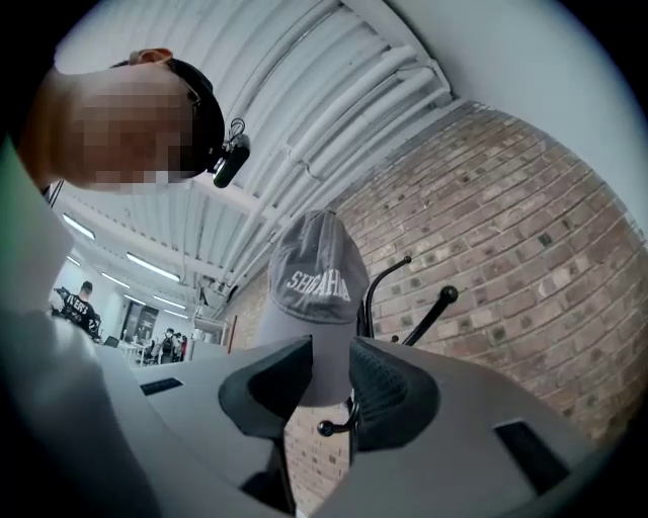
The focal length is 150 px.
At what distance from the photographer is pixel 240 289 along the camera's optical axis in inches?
101.96

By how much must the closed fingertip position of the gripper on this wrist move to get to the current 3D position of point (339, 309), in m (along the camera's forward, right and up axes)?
(0.047, 0.022, 0.002)

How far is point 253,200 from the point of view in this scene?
4.856 ft

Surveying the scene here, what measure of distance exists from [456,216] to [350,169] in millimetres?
814

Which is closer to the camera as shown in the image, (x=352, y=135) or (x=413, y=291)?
(x=413, y=291)

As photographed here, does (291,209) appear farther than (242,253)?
No

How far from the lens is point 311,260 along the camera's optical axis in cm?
17.4

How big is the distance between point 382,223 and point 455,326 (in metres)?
0.535

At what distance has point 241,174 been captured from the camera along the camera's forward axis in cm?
129.1

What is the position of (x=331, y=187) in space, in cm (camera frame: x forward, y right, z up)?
(110.5, 4.8, 56.1)

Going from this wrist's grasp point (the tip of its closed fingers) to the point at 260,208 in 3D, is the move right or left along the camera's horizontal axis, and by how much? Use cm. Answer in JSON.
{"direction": "left", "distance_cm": 54.4}

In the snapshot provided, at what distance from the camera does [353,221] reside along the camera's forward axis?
0.882 metres

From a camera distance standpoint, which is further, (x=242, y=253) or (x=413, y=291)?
(x=242, y=253)

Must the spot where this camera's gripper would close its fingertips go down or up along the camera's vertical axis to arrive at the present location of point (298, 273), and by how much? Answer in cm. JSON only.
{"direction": "up", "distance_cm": 3.8}

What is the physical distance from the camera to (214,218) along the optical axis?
5.602 ft

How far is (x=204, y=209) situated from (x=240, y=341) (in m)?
1.718

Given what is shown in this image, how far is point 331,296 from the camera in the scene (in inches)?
5.83

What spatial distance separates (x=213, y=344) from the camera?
3.896 feet

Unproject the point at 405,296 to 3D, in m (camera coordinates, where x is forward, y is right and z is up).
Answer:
(0.499, 0.286, -0.131)

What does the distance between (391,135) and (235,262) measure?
8.171 ft

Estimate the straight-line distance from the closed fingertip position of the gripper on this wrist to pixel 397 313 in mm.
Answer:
490

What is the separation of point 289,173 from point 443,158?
943 millimetres

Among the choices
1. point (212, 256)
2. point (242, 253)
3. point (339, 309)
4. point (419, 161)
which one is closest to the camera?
point (339, 309)

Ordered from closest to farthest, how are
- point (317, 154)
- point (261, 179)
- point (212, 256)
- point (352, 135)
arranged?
point (352, 135) → point (317, 154) → point (261, 179) → point (212, 256)

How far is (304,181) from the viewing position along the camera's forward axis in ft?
3.325

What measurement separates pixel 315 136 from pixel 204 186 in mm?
1179

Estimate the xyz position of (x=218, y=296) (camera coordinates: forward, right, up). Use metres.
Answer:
(3.021, -2.454, -0.840)
